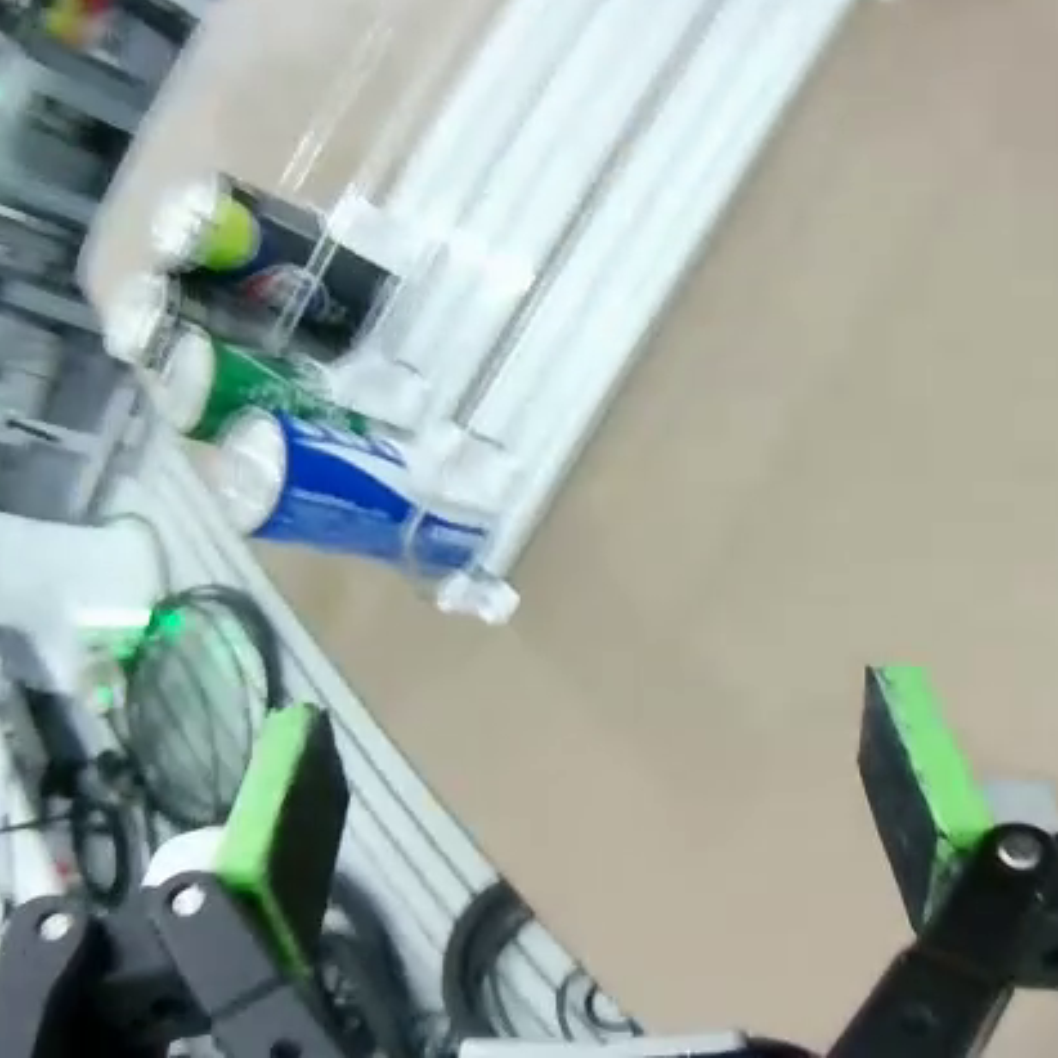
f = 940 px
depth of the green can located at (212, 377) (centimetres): 39
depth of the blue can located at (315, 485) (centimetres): 36
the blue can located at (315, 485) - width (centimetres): 5
